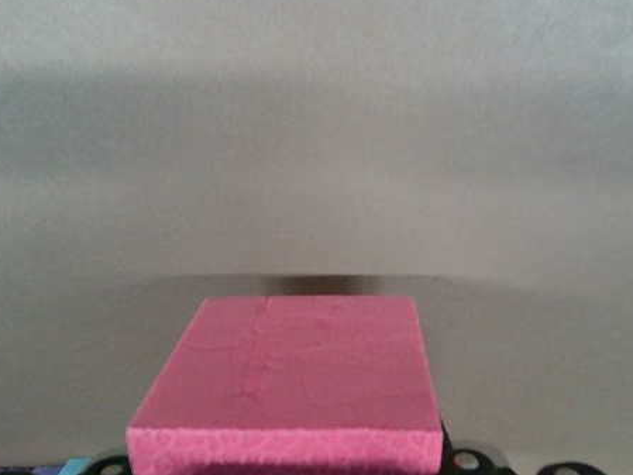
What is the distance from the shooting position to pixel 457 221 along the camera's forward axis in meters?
0.176

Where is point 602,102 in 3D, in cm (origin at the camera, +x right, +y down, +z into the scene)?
(8.9, -4.2, 16.2)

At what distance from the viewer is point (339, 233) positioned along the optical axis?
17.9 cm

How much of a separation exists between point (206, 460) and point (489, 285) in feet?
0.371

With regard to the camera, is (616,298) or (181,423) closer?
(181,423)

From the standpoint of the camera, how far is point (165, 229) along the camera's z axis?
182 millimetres

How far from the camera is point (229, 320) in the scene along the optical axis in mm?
145

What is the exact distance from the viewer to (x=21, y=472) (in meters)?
0.115

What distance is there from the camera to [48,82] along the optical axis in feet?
0.557

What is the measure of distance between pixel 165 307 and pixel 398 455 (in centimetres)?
11.1

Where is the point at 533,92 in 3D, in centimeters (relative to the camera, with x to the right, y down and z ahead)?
(6.7, -4.5, 16.2)

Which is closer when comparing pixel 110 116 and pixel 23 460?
pixel 110 116

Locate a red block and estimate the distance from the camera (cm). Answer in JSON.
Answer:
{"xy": [291, 396], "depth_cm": 11.2}

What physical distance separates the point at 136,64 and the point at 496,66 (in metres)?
0.110

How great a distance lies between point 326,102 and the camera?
16.7cm

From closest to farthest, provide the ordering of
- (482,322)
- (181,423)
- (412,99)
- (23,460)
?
(181,423)
(412,99)
(482,322)
(23,460)

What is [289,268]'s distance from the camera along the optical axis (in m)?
0.183

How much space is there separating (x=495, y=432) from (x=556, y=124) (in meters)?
0.113
